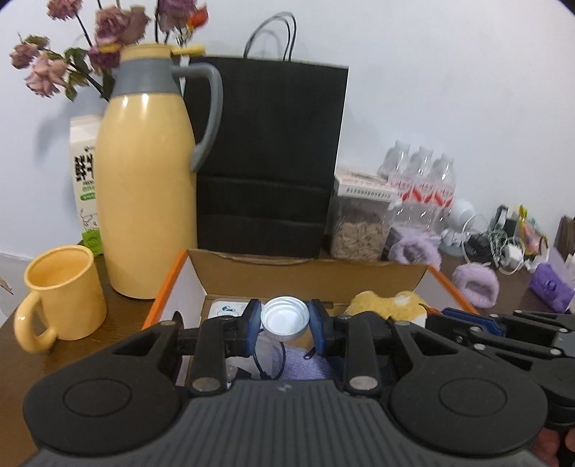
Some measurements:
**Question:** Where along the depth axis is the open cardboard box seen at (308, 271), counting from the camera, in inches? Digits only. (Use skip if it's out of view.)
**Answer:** 12.7

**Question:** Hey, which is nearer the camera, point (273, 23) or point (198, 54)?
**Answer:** point (198, 54)

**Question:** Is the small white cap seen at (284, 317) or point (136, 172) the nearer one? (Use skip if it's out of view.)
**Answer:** small white cap seen at (284, 317)

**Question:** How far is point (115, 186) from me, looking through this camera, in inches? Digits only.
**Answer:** 9.7

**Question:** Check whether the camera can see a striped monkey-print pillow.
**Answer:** No

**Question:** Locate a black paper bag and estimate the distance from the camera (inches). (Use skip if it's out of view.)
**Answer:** (272, 158), 15.9 inches

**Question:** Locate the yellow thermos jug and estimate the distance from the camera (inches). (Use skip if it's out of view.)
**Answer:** (143, 172), 9.9 inches

